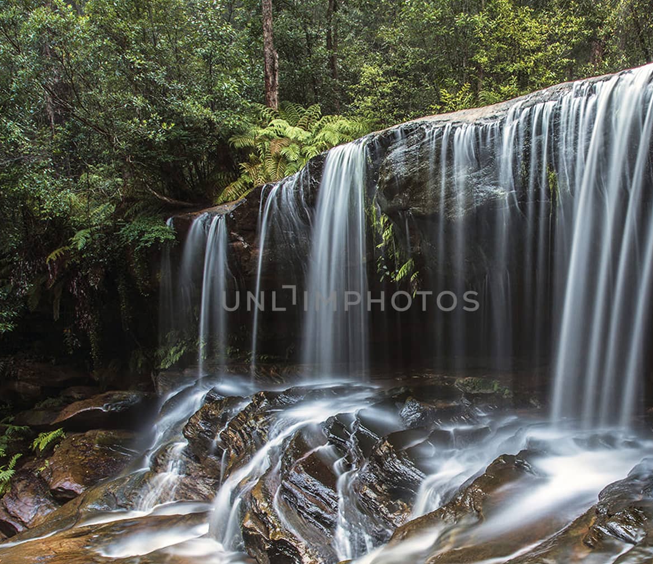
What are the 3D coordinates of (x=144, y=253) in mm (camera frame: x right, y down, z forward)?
(-3974, -618, 11167)

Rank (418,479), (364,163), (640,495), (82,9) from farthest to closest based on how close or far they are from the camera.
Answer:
(82,9) → (364,163) → (418,479) → (640,495)

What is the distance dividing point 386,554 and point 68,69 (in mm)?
11018

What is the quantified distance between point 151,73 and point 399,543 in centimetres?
998

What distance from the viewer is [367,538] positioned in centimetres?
450

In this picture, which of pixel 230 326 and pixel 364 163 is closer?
pixel 364 163

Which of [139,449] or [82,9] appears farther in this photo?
[82,9]

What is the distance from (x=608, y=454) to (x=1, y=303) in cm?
1167

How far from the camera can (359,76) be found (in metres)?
16.0

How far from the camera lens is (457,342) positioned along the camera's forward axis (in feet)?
28.5

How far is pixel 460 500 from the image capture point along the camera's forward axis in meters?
4.30

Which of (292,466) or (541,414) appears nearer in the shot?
(292,466)

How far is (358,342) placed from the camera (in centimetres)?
947

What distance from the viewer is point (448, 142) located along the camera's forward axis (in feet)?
23.0

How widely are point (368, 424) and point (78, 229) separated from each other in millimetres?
8489

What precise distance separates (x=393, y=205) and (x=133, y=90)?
22.6 feet

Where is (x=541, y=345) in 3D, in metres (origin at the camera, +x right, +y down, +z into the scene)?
(3.42, 1.01, 7.70)

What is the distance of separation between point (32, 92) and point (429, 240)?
8.79 metres

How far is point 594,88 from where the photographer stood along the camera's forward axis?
20.1ft

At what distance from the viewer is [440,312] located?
8.64 m

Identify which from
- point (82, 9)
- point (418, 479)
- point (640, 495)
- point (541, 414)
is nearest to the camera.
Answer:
point (640, 495)

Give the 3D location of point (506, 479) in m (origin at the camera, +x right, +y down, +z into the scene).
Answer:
(1.68, 1.85, 4.52)

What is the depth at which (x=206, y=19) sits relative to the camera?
11.9 m
